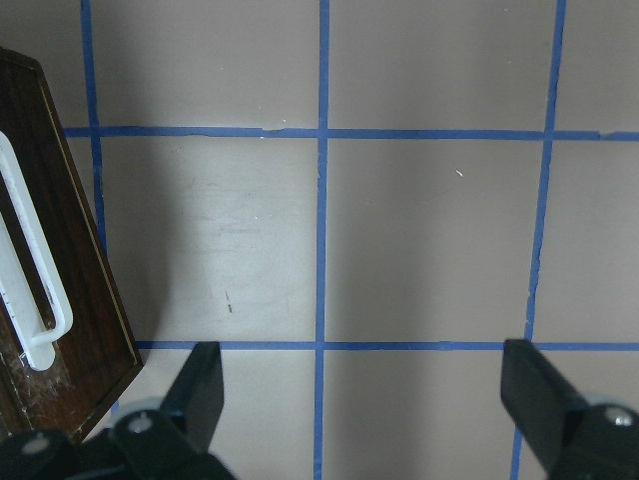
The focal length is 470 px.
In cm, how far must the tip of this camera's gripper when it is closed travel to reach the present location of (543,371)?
5.8

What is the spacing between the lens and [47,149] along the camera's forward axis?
445mm

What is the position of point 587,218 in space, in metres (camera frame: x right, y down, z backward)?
(0.284, -0.022, -0.510)

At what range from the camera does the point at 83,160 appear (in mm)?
486

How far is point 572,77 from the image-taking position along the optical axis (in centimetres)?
48.0

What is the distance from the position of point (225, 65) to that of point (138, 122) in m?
0.107

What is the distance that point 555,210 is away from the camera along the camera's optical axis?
0.508 metres

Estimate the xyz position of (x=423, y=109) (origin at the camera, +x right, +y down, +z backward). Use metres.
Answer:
(0.099, -0.132, -0.481)

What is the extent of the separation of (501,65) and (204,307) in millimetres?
404

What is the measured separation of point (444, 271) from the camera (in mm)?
514

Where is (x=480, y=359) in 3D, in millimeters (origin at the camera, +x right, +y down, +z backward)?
(176, 139, -536)

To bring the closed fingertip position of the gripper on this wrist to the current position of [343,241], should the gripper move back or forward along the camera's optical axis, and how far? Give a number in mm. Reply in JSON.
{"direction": "forward", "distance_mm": 347}

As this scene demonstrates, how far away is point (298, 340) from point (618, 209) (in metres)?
0.380

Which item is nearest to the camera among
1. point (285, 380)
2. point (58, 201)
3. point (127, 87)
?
point (58, 201)

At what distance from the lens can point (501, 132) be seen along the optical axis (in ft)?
1.595

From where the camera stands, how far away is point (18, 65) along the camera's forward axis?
16.94 inches

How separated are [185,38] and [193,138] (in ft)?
0.320

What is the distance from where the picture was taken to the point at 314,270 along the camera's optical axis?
51.1 cm

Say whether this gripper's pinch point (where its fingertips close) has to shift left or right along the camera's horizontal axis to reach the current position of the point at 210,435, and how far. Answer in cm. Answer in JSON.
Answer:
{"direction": "left", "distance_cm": 4.4}

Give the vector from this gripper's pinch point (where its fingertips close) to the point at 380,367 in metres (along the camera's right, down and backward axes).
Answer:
(0.049, 0.108, -0.375)

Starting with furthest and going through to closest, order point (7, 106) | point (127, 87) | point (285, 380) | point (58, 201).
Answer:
point (285, 380) → point (127, 87) → point (58, 201) → point (7, 106)

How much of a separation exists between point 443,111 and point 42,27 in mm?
411

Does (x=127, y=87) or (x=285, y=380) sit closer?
(x=127, y=87)

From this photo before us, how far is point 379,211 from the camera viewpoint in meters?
0.500

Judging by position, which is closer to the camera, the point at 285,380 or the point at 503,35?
the point at 503,35

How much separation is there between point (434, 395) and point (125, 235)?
39.0cm

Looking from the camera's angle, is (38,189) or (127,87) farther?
(127,87)
